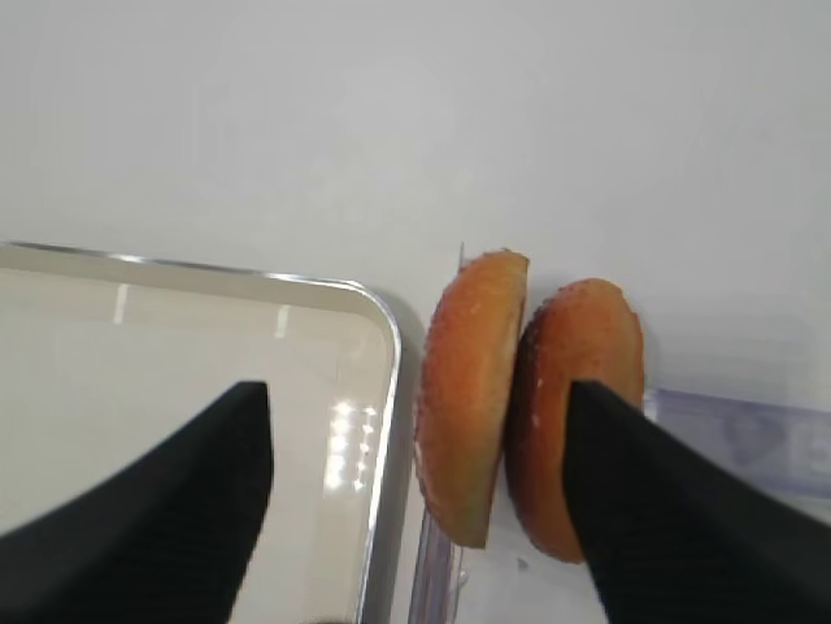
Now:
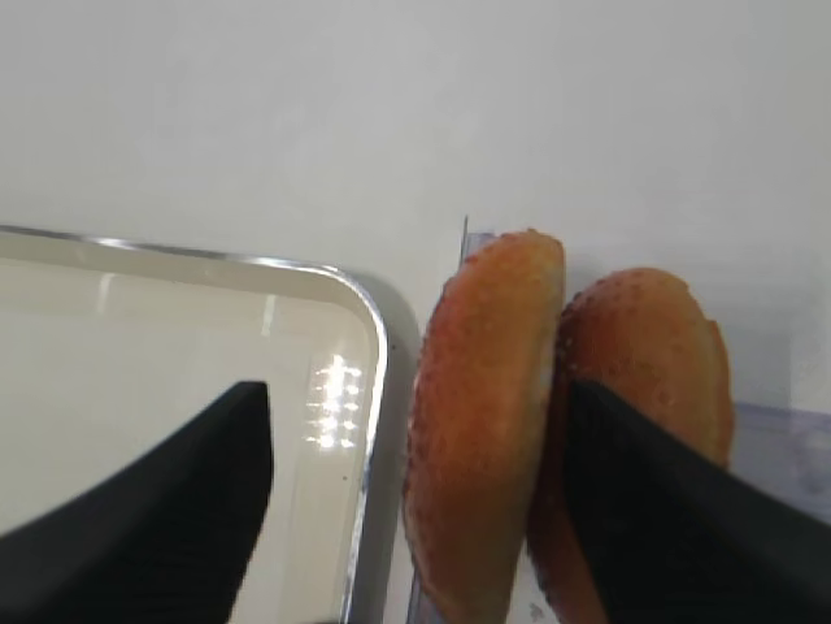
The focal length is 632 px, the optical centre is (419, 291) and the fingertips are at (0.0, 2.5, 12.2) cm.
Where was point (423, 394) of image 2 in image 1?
[428, 363]
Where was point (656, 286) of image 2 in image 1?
[597, 289]
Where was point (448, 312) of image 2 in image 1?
[445, 305]
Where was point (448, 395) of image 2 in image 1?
[445, 360]
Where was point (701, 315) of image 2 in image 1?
[627, 308]
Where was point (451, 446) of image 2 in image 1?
[447, 393]
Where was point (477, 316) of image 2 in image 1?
[465, 305]
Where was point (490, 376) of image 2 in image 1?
[473, 344]
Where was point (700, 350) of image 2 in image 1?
[623, 330]
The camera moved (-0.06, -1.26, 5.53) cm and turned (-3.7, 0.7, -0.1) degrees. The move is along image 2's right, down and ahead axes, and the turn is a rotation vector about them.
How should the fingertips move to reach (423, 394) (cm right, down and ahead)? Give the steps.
Match in image 1: (428, 363)
Lens distortion: small
Without the rotation = (428, 363) rotated by (3.7, -0.7, 0.1) degrees = (420, 322)
Disparity in y = 322 − 394 = -72 px
Pixels from centre = 322 − 291 = 31 px
Depth = (focal length × move down − pixels from centre × move ahead) ÷ disparity = (632 × (-1.26) − 31 × 5.53) ÷ (-72) = (-796.32 − 171.43) ÷ (-72) = -967.75 ÷ (-72) = 13.4 cm
Right of the camera = (x − centre x) × depth ÷ focal length = (423 − 419) × 13.4 ÷ 632 = 0.1 cm
Down from the camera = (y − centre y) × depth ÷ focal length = (394 − 291) × 13.4 ÷ 632 = 2.2 cm
Offset = (right, down, depth) − fingertips = (0.1, 2.2, 13.4) − (0.0, 2.5, 12.2) = (0.1, -0.3, 1.2) cm
Would the fingertips close on that exact spot? maybe
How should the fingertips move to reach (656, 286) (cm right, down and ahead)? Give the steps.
Match in image 1: (597, 289)
Lens distortion: small
Without the rotation = (597, 289) rotated by (3.7, -0.7, 0.1) degrees = (589, 249)
Disparity in x = 589 − 656 = -67 px
Pixels from centre = 589 − 419 = 170 px
Depth = (focal length × move right − pixels from centre × move ahead) ÷ disparity = (632 × (-0.06) − 170 × 5.53) ÷ (-67) = (-37.92 − 940.1) ÷ (-67) = -978.02 ÷ (-67) = 14.6 cm
Right of the camera = (x − centre x) × depth ÷ focal length = (656 − 419) × 14.6 ÷ 632 = 5.5 cm
Down from the camera = (y − centre y) × depth ÷ focal length = (286 − 291) × 14.6 ÷ 632 = -0.1 cm
Offset = (right, down, depth) − fingertips = (5.5, -0.1, 14.6) − (0.0, 2.5, 12.2) = (5.5, -2.6, 2.4) cm
Would the fingertips close on that exact spot? no
